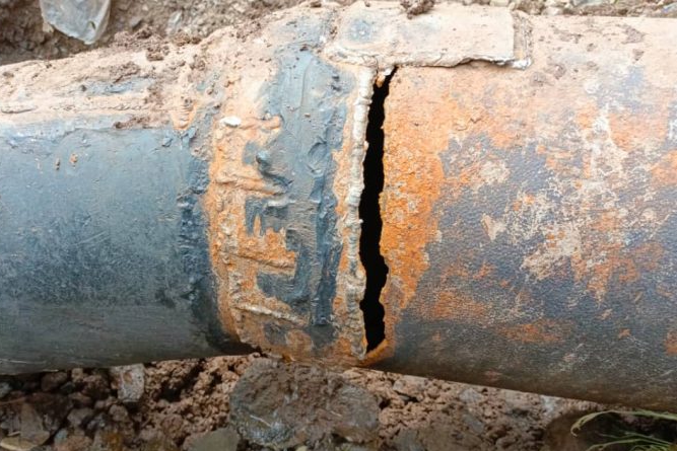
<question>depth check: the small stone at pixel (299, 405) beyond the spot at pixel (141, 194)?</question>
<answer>Yes.</answer>
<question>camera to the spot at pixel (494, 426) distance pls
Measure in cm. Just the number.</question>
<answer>93.9</answer>
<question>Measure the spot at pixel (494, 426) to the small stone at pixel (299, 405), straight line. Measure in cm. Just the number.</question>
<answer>16.3</answer>
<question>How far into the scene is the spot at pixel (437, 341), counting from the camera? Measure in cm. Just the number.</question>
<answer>70.7</answer>
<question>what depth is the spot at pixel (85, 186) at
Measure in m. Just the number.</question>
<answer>0.714</answer>
